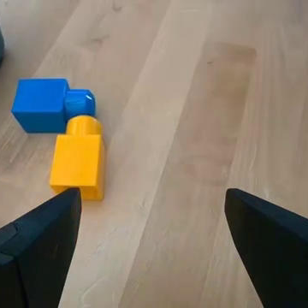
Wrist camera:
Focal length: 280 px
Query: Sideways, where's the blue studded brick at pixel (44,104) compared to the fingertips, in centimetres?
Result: Maybe 7.2 cm to the left.
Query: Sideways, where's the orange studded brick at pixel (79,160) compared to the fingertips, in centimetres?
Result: Maybe 4.2 cm to the left.
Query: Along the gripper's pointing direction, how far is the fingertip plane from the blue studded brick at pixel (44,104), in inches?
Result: That'd be 4.3 in.
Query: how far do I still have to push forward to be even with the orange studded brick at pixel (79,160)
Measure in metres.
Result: About 0.077 m along the axis.
